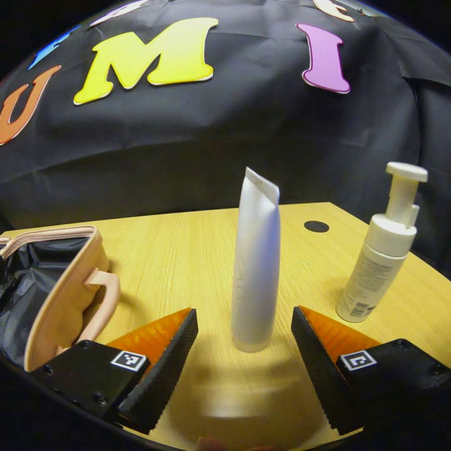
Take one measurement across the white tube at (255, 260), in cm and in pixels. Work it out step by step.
Actual size ~ 2.6 cm
Edges: (235, 259), (279, 262)
Apparent size = sqrt((279 - 235)**2 + (262 - 259)**2) = 44 px
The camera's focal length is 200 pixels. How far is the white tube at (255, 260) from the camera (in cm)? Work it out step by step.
Distance from the camera = focal length * actual size / apparent size = 200 * 2.6 / 44 = 11.8 cm
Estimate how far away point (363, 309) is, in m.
0.17
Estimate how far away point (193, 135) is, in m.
0.36
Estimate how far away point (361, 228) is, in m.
0.39
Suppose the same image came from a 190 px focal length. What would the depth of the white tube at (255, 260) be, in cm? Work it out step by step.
Distance from the camera = focal length * actual size / apparent size = 190 * 2.6 / 44 = 11.2 cm
